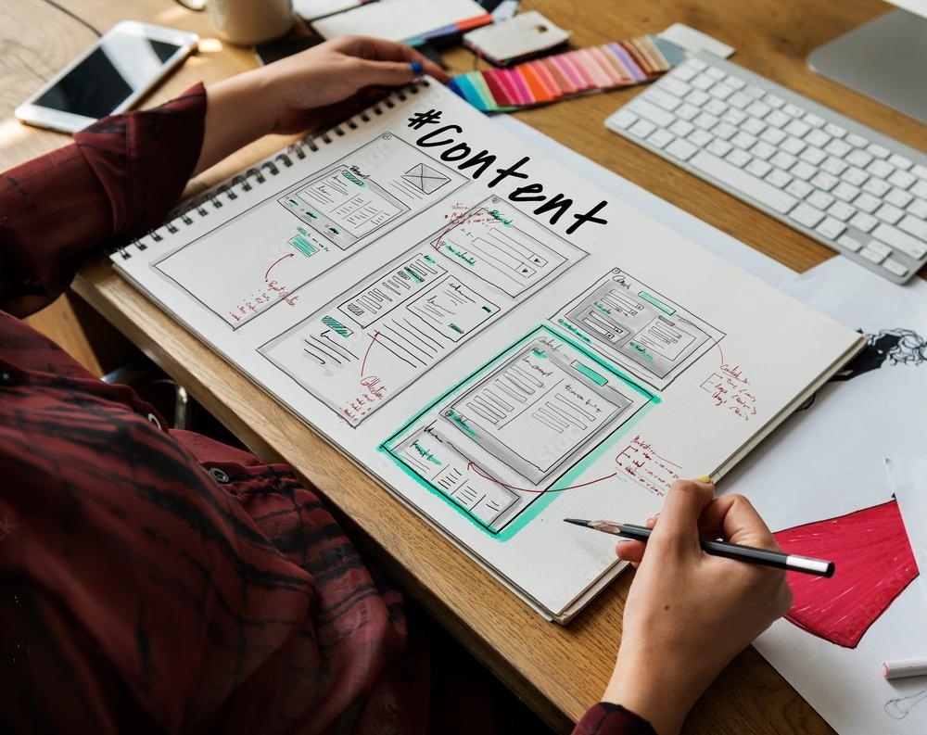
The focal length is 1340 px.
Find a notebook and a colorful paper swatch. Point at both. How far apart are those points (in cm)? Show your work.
Notebook: at (484, 335), depth ≈ 82.8 cm
Colorful paper swatch: at (568, 73), depth ≈ 102.8 cm
Offset across the image ≈ 21.6 cm
Depth offset = 102.8 - 82.8 = 20.0 cm
Distance = sqrt(offset across the image^2 + depth offset^2) = sqrt(21.6^2 + 20.0^2) = 29.4 cm
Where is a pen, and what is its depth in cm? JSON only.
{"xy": [723, 550], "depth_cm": 71.4}
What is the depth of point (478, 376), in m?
0.81
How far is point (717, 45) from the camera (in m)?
1.05
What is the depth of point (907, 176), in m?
0.94
